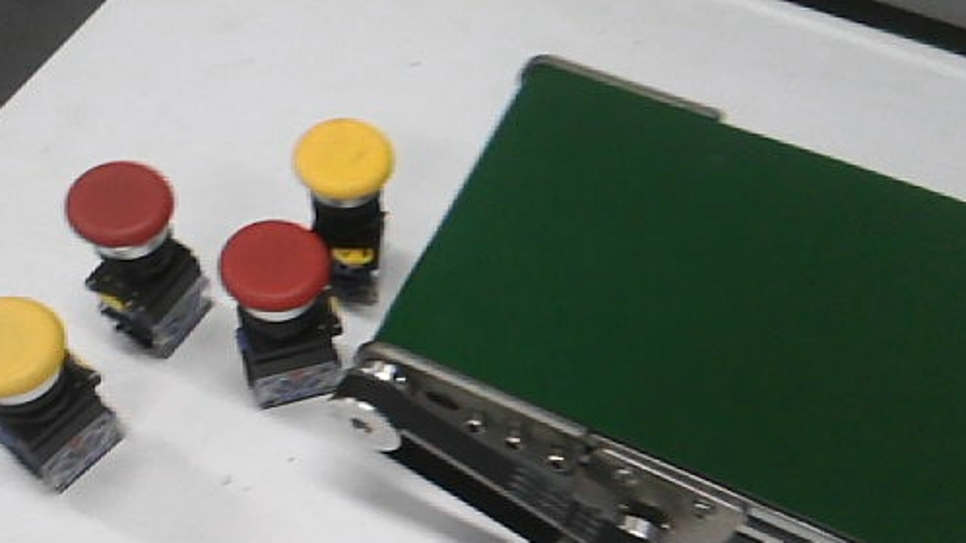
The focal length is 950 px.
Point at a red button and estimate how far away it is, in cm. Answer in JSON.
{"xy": [121, 202], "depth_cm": 33.7}
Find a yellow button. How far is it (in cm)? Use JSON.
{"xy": [4, 348], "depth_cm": 30.6}
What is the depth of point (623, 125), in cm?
36.6
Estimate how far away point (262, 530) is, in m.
0.36
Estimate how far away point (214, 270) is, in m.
0.42
